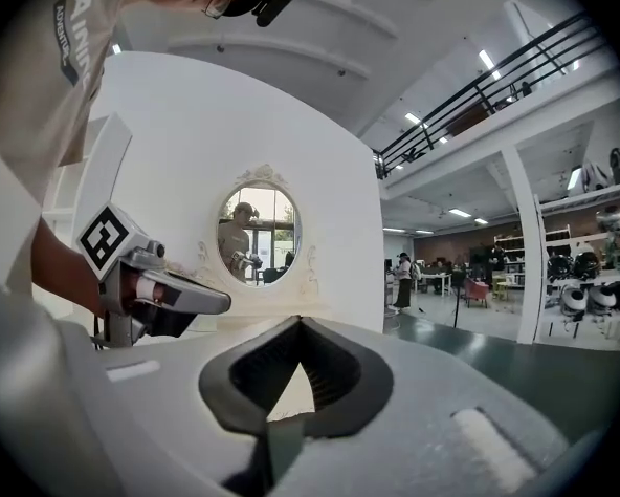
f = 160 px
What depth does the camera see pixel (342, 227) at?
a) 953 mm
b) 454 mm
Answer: a
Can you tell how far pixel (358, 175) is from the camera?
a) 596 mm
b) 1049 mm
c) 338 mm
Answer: b
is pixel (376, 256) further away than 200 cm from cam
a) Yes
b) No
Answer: b
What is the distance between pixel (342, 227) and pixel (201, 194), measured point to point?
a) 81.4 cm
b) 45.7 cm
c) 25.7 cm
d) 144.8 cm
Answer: a
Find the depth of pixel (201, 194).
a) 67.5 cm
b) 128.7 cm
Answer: a
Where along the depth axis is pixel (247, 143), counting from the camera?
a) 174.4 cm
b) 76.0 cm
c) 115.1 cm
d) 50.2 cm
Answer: b
